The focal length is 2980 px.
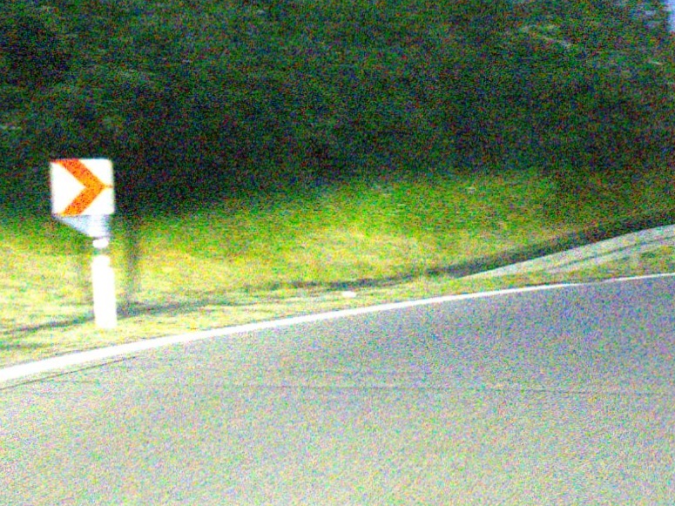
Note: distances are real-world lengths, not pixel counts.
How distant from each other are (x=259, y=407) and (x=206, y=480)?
4.41 meters

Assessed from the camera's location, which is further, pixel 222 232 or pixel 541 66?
pixel 541 66

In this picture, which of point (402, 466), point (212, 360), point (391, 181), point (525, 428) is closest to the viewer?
point (402, 466)

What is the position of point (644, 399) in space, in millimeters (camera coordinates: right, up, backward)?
(2102, -993, -20481)

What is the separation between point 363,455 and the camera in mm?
16324

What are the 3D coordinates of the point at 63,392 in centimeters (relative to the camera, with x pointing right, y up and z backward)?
(-190, -96, -2068)

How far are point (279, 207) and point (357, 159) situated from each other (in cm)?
151

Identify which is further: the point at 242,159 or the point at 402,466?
the point at 242,159

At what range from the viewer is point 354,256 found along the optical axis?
43.7m

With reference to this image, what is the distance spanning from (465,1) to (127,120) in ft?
63.5

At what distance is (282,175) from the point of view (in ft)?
133

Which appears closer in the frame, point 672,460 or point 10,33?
point 672,460

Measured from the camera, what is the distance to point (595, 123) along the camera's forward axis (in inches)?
2123

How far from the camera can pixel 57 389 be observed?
20.8 m

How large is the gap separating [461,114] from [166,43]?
1766 cm

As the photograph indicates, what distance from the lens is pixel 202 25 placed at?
129ft

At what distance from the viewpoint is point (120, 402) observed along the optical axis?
65.1 feet

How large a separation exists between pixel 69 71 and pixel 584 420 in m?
19.4

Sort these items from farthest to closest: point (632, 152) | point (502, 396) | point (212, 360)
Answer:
point (632, 152)
point (212, 360)
point (502, 396)

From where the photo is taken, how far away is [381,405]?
64.7 ft

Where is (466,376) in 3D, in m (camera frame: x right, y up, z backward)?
(0.96, -0.92, -22.44)

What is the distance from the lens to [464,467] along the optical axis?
51.7ft

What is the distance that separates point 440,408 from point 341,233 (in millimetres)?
25489
